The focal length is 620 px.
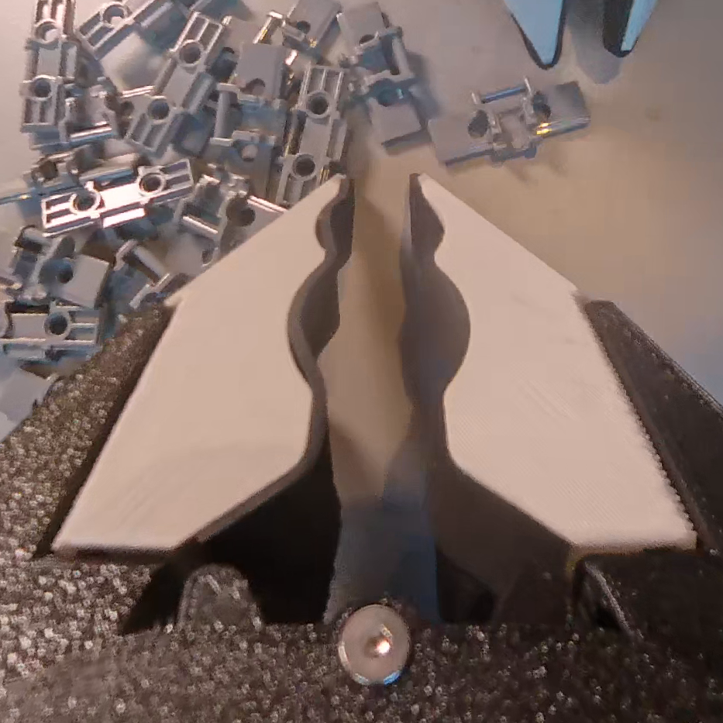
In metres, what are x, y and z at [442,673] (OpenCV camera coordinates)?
(0.007, 0.024, 0.056)

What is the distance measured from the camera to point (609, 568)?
0.066 m

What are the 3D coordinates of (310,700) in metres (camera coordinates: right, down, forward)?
(-0.004, 0.025, 0.055)

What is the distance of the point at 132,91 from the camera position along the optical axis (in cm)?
15.8

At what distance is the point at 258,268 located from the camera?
0.339 feet

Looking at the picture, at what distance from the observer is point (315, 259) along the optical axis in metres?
0.104

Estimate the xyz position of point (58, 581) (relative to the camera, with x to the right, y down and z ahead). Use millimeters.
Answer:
(-29, 20, 67)

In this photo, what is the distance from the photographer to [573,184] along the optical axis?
144 millimetres

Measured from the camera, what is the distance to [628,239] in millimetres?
143

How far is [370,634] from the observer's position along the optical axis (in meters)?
0.059

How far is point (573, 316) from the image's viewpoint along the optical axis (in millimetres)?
92

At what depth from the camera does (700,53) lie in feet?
0.458
